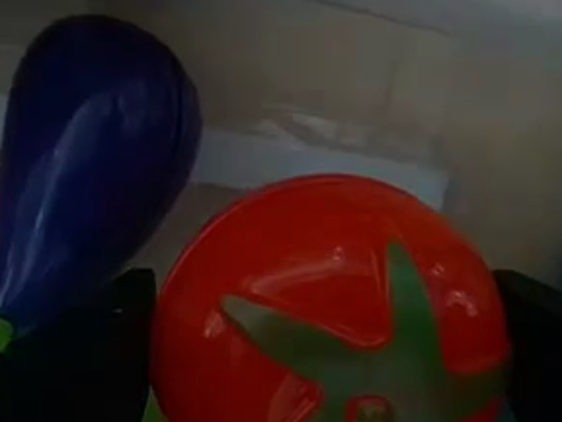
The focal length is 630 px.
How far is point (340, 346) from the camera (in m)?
0.081
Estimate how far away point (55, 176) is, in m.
0.106
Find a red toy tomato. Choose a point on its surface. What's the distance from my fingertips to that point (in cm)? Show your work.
Where the fingertips would meet: at (324, 306), depth ≈ 11.0 cm
Red toy tomato: at (332, 342), depth ≈ 8.1 cm
Forward = object depth − fingertip depth = 8.1 − 11.0 = -2.9 cm
Right of the fingertips ≈ -0.2 cm
Down from the fingertips ≈ 0.0 cm
Straight-line distance = √(forward² + right² + down²) = √((-2.9)² + (-0.2)² + 0.0²) = 2.9 cm
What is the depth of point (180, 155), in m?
0.117
